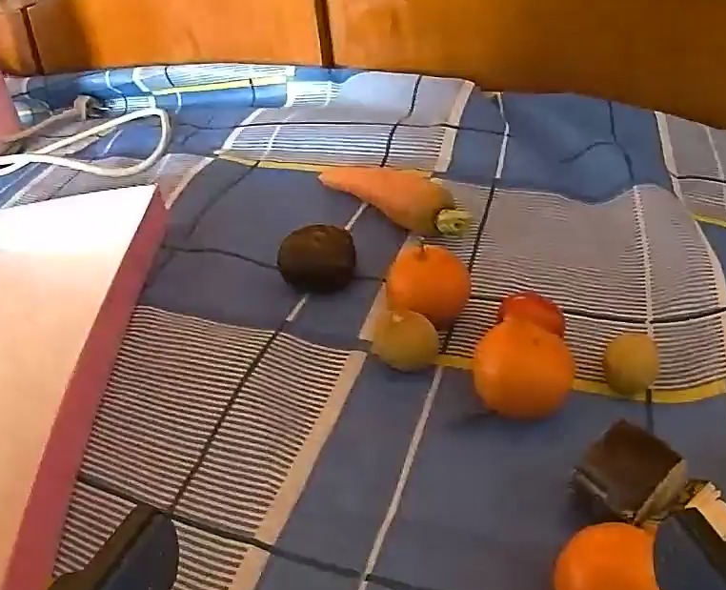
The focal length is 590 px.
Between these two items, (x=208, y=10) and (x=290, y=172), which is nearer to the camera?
(x=290, y=172)

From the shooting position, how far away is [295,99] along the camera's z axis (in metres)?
0.520

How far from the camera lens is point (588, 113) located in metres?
0.410

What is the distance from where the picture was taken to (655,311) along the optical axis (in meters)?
0.263

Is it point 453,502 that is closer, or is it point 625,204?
point 453,502

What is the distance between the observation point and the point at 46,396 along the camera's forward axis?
251 mm

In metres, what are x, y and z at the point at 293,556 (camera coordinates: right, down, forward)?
(-0.025, 0.088, 0.185)

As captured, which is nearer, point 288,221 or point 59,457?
point 59,457

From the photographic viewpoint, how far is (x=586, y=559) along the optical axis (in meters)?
0.149

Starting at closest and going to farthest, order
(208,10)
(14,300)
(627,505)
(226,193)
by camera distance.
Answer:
(627,505) → (14,300) → (226,193) → (208,10)

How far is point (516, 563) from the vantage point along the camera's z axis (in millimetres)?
175

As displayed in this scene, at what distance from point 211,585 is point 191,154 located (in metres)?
0.336

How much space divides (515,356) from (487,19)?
349mm

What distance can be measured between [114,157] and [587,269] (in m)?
0.382

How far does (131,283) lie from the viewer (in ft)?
0.960

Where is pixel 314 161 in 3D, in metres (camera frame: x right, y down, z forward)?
(-0.035, -0.095, 0.408)

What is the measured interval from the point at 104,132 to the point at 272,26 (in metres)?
0.190

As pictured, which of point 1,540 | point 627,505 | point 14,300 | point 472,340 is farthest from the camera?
point 14,300

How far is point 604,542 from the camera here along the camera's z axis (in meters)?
0.151

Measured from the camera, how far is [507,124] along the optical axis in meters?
0.408

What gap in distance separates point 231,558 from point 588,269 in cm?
22.7

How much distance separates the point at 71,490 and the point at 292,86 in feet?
1.365

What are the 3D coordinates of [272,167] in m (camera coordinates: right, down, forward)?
(-0.064, -0.090, 0.405)
